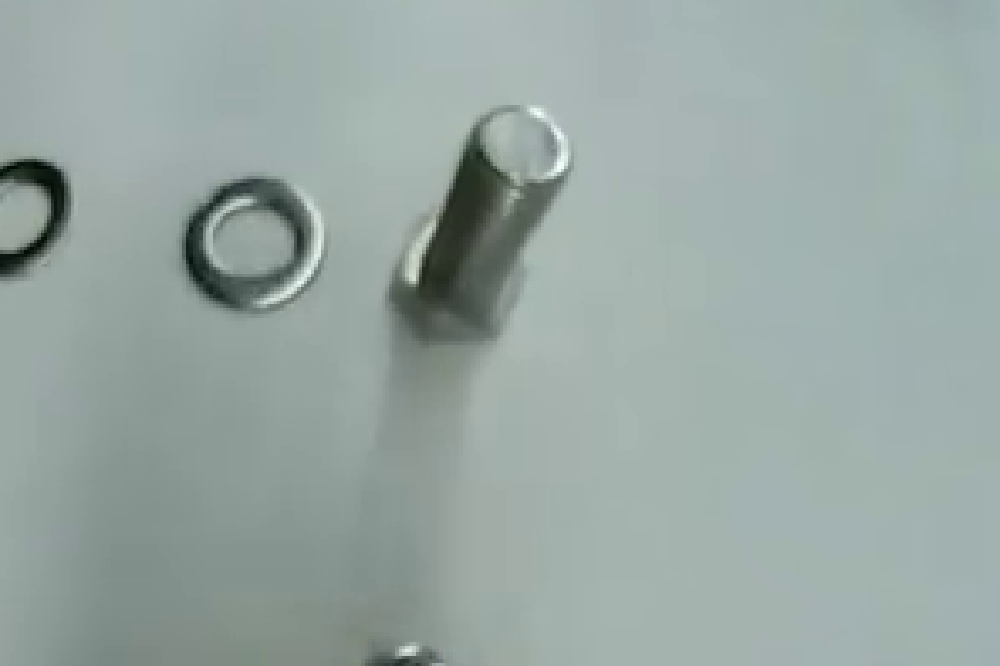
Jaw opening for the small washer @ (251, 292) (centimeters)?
Approximately 3.4cm.
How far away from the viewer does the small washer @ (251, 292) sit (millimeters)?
That's 169mm.
